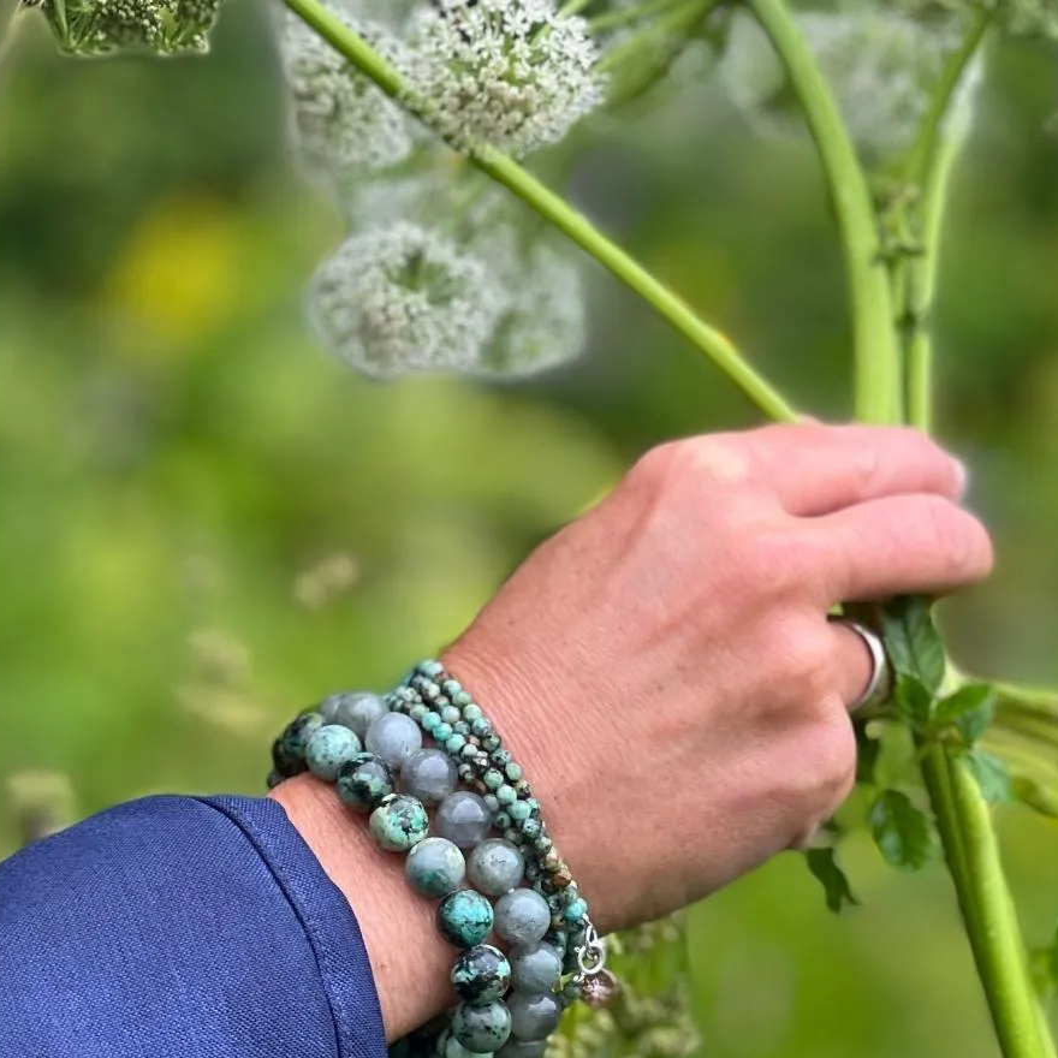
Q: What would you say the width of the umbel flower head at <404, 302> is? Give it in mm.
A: About 41 mm, judging by the image.
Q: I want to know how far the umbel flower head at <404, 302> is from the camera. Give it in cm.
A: 57.8 cm from the camera.
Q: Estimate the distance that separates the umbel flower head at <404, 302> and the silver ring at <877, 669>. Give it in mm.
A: Looks like 126 mm.
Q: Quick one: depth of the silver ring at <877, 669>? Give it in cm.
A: Close to 56.5 cm.
